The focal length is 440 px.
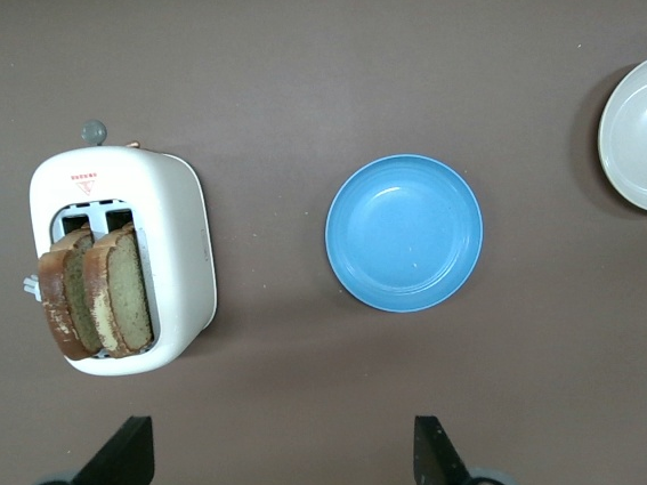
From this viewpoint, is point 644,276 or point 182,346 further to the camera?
point 644,276

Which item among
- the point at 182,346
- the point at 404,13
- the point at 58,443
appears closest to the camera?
the point at 182,346

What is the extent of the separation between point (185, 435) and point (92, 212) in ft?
1.154

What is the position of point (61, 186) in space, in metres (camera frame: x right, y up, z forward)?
(-0.241, 0.051, 0.399)

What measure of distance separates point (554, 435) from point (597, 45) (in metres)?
0.521

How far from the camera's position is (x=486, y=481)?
0.350 feet

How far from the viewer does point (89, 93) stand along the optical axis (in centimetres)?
54.7

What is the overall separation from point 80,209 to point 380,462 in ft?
1.653

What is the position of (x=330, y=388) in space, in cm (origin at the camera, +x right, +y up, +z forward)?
(0.9, -20.0, 59.8)

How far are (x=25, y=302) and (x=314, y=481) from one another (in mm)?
463

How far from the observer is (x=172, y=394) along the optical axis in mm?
591

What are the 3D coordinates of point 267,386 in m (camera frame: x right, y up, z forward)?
(-0.076, -0.196, 0.594)

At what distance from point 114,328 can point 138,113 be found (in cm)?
31.3

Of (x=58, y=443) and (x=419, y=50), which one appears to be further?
(x=58, y=443)

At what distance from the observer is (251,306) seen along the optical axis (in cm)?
58.2

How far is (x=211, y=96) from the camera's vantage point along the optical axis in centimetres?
55.3

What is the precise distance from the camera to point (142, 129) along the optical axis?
21.79 inches

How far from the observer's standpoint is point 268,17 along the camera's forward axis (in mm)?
546

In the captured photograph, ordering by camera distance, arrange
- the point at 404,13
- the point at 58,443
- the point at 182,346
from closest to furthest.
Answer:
the point at 182,346
the point at 404,13
the point at 58,443

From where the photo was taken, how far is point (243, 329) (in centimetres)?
58.5

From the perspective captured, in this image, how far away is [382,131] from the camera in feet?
1.854

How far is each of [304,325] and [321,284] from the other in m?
0.060
